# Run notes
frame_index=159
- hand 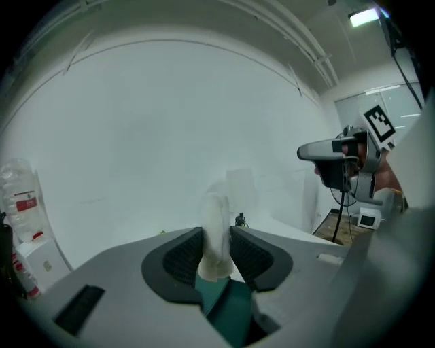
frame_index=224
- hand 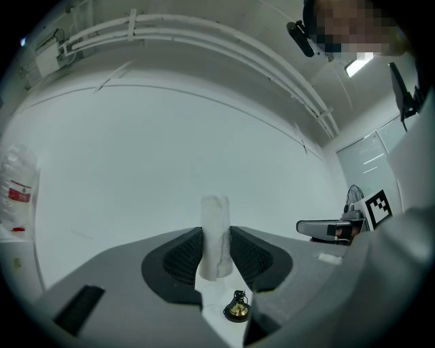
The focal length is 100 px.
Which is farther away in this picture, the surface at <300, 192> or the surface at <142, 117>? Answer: the surface at <300, 192>
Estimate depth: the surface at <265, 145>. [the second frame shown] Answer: 83.8 cm
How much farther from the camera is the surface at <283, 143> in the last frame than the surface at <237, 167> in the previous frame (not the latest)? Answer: 40.2 cm
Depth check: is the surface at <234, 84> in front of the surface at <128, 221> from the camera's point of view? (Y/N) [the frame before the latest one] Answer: N
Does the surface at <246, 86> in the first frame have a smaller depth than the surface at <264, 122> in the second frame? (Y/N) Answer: Y
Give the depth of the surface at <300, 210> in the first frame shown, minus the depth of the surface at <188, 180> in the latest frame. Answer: 25.0 cm
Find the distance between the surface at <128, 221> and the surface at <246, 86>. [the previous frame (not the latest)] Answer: 112.8 cm
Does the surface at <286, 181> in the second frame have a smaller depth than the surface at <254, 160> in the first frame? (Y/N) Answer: N
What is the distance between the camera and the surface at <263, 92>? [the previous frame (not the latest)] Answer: 67.8 cm
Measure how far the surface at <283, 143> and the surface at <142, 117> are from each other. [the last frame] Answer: 129.1 cm
